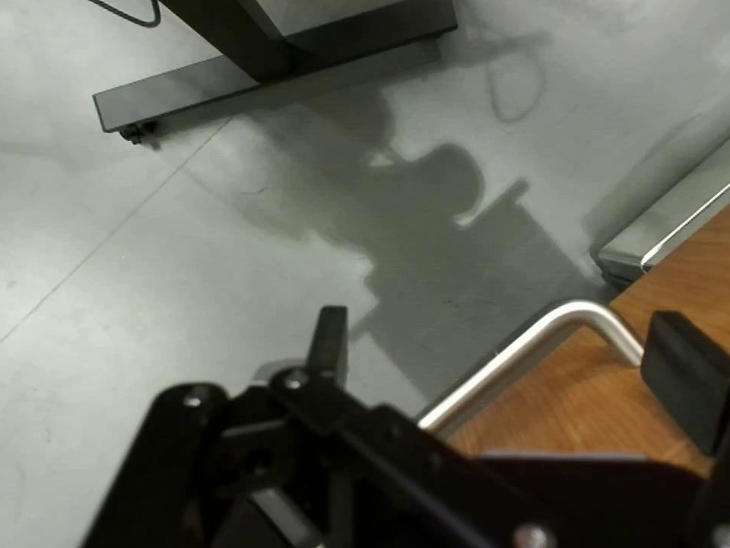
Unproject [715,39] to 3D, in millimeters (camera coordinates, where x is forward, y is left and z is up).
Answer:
(881, -574, 384)

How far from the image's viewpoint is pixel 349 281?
1025mm

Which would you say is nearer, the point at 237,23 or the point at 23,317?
the point at 237,23

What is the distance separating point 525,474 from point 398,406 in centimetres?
97.2

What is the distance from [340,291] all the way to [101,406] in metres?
0.508

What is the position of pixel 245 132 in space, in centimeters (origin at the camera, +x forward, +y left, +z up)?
(101.7, 21.4, 25.4)

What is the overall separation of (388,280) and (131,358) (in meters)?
0.508

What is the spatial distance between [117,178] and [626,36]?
3.021 feet

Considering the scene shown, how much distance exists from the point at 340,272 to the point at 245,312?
194mm

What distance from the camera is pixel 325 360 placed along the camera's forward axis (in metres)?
0.127

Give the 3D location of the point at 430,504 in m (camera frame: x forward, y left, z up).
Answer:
(0.077, -0.009, -0.032)

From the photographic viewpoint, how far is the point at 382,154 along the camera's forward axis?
0.989 metres

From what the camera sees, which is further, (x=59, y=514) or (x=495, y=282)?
(x=59, y=514)

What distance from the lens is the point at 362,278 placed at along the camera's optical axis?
102.1cm

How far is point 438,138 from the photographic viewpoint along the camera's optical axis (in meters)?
0.971

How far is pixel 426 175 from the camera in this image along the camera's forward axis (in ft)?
3.225

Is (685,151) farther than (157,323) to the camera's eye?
No

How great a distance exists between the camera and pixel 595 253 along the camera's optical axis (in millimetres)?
938

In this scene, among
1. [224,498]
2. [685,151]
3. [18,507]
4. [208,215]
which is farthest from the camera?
[18,507]

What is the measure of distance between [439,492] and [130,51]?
111.6 centimetres

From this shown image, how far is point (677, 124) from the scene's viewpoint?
90.2cm

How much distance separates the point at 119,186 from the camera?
1.050m

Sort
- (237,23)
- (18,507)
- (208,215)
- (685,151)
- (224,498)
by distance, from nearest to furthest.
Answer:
(224,498), (237,23), (685,151), (208,215), (18,507)
